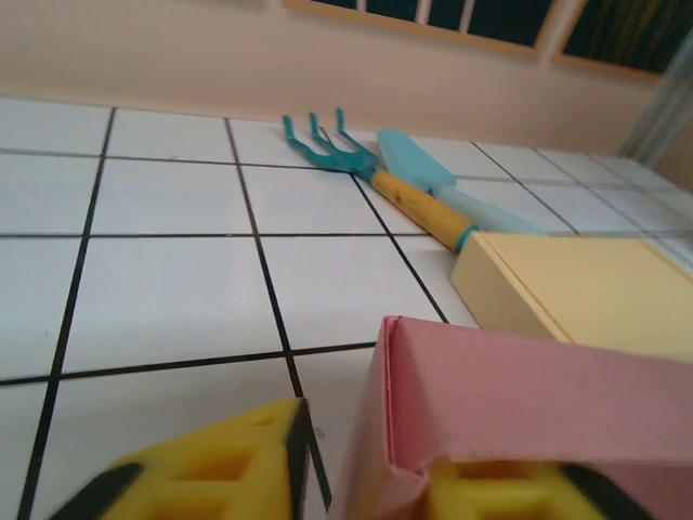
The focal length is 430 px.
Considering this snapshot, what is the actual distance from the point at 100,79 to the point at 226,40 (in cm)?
12.4

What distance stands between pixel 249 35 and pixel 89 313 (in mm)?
328

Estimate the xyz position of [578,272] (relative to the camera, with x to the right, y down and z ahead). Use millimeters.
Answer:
(140, 6, 254)

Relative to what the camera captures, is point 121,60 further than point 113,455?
Yes

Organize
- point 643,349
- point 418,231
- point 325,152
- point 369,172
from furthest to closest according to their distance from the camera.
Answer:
1. point 325,152
2. point 369,172
3. point 418,231
4. point 643,349

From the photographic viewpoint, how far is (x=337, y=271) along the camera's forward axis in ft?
0.896

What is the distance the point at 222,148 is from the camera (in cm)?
37.1

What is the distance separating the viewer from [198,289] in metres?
0.234

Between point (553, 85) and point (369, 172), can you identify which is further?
point (553, 85)

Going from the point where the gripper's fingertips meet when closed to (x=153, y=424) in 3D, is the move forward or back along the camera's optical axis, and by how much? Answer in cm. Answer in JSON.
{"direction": "forward", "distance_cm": 7.7}

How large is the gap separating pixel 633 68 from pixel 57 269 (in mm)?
723

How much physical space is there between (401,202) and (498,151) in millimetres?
253

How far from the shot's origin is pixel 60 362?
0.182 meters

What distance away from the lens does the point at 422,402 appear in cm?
7.0

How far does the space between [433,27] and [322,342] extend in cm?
40.6

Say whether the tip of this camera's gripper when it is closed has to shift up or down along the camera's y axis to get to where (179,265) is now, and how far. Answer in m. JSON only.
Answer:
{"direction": "up", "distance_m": 0.032}

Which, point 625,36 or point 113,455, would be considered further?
point 625,36

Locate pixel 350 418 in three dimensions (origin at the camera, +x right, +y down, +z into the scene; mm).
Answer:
(3, 70, 193)

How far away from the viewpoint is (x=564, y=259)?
0.865 feet

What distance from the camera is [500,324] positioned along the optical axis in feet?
0.795

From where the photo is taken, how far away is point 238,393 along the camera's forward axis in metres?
0.190

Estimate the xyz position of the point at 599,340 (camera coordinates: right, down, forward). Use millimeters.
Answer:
(125, 38, 208)

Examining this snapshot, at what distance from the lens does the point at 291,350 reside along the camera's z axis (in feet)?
0.709

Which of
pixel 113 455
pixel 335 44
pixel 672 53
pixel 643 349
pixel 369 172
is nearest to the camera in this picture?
pixel 113 455

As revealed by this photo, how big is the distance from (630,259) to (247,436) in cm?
29.9

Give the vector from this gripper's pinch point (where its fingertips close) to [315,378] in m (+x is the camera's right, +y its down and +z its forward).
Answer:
(-0.015, 0.021, 0.112)

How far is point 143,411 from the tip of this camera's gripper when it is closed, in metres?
0.119
